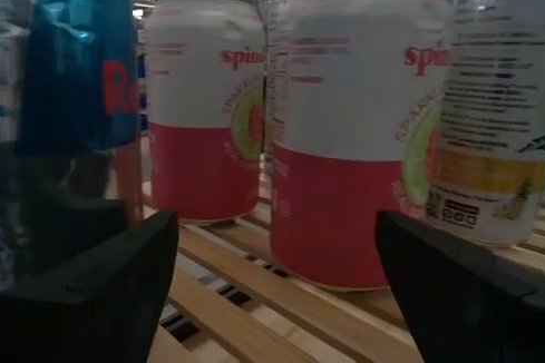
Aiming the tool tip at the can at (368,11) without moving forward requires 0.03 metres right and 0.06 metres up.
From the lens, the can at (368,11) is about 0.11 metres away.
